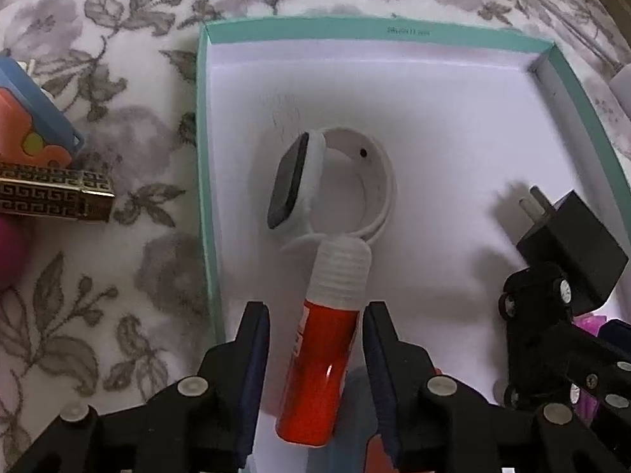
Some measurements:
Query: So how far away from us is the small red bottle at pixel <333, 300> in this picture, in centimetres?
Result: 12.6 centimetres.
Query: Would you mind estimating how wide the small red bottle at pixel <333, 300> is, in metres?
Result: 0.019 metres.
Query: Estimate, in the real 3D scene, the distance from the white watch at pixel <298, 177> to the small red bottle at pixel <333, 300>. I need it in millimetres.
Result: 47 millimetres.
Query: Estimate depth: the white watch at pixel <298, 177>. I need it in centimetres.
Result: 14.3 centimetres.
